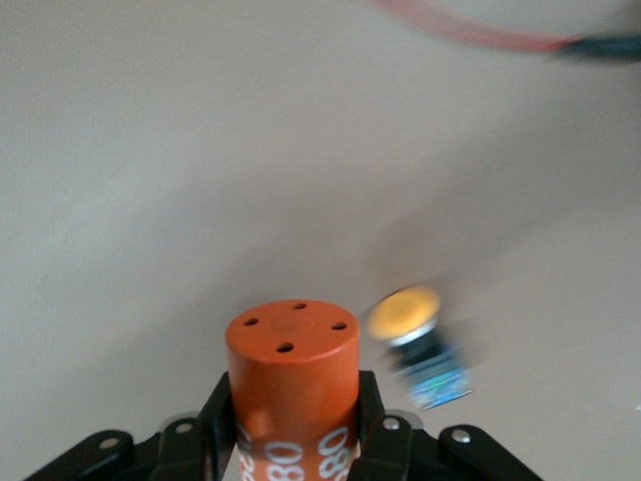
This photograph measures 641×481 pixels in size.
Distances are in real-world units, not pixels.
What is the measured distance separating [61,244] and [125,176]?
7.0 cm

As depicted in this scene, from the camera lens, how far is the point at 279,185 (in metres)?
0.239

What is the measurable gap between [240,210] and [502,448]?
0.625 feet

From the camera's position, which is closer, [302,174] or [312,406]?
[312,406]

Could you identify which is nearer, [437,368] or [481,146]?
[481,146]

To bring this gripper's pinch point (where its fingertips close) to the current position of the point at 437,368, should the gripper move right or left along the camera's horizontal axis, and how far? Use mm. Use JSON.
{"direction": "right", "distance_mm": 83}

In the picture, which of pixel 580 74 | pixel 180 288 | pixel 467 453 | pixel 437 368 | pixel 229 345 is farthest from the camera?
pixel 180 288

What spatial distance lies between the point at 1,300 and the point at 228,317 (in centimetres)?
16.6

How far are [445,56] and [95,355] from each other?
314 millimetres

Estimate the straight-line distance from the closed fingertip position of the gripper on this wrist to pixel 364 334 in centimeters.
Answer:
11.9

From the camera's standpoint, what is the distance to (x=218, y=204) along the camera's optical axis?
0.245 meters

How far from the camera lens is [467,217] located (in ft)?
0.791

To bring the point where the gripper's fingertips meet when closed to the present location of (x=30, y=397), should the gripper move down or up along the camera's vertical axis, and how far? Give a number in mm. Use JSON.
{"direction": "down", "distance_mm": 61}

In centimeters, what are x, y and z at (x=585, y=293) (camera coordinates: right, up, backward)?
(17.4, -3.2, -25.6)

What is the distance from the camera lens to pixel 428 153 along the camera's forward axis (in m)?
0.228

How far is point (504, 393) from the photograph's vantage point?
0.289m

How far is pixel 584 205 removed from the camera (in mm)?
235

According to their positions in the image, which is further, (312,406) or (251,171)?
(251,171)

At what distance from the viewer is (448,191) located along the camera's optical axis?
23.6 centimetres

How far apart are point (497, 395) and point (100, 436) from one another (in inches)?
10.74

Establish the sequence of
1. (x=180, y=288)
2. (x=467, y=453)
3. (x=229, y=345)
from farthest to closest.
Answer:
(x=180, y=288) > (x=229, y=345) > (x=467, y=453)

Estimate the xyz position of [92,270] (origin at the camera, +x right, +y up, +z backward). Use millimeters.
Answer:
(-159, -17, -266)

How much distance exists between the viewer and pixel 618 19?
199 mm

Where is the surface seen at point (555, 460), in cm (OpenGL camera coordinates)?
(18.7, -17.4, -31.1)

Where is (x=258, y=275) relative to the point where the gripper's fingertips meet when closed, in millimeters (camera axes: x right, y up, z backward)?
(-33, 42, -98)

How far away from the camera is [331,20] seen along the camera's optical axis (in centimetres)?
20.5

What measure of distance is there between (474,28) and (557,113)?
67 millimetres
